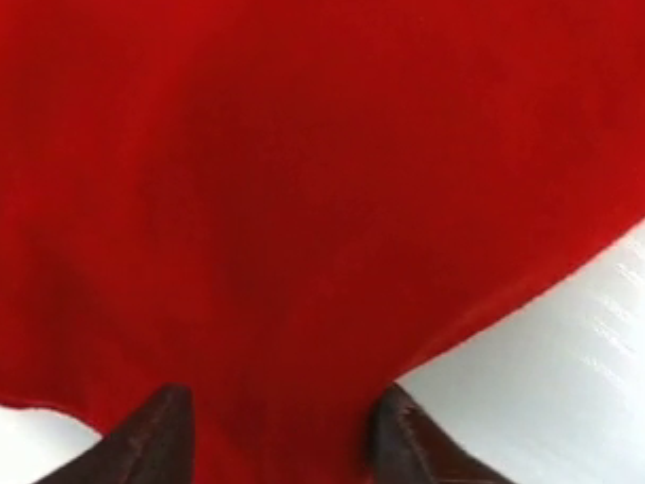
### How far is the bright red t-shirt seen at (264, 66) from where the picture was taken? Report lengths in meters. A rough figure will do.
0.13 meters or so.

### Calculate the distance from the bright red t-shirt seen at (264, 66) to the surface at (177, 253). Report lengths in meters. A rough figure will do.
About 0.04 meters apart.

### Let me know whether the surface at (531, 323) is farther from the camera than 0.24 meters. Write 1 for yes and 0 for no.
0

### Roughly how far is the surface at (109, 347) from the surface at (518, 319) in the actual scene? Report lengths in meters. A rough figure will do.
That's roughly 0.07 meters.

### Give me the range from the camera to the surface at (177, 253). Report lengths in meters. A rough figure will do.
Estimated at 0.14 meters.

